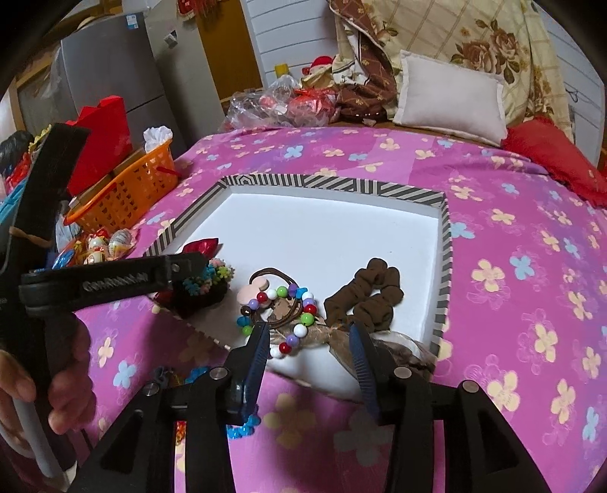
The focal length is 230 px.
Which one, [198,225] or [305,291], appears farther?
[198,225]

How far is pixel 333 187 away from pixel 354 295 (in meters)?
0.16

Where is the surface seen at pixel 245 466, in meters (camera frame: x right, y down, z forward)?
(-0.043, 0.141, 0.119)

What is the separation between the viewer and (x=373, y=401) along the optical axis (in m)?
0.07

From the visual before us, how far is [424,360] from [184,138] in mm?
1892

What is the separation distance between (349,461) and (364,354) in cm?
9.4

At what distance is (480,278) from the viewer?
18.4 centimetres

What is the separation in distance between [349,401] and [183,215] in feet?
1.01

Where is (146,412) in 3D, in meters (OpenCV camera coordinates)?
(-0.051, 0.046, 0.052)

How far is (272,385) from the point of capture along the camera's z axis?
16.1cm

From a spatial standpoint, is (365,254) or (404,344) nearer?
(404,344)

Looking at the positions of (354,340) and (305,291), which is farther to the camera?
(305,291)

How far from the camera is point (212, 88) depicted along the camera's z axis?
3.311 ft

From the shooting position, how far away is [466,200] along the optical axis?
0.869 feet

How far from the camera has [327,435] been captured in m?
0.13

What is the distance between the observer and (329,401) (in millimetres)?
146

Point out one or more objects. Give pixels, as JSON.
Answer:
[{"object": "brown scrunchie", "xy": [372, 296]}, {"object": "multicoloured bead bracelet", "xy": [292, 311]}]

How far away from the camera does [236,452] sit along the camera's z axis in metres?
0.13
